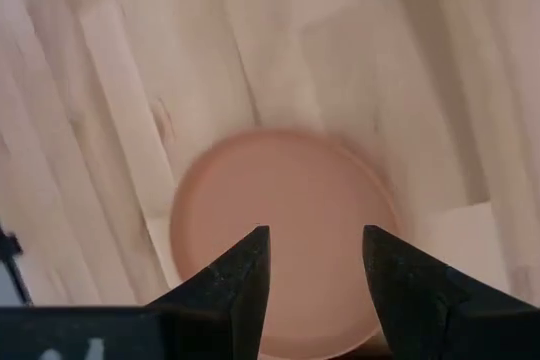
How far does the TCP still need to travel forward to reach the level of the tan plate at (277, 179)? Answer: 15.4 cm
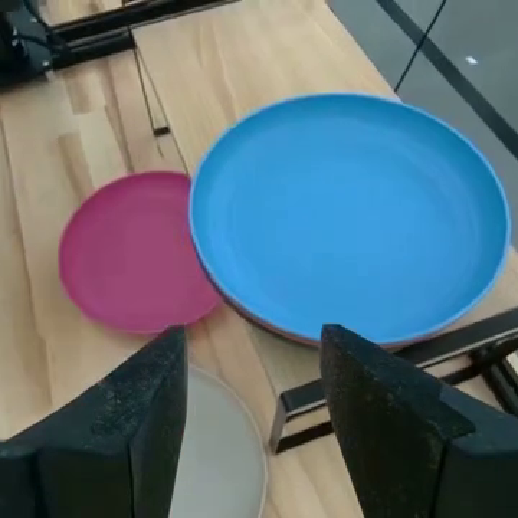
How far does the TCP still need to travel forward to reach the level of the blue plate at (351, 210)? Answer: 22.6 cm
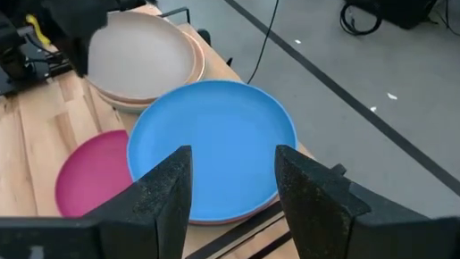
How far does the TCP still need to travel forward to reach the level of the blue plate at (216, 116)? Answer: 27.2 cm
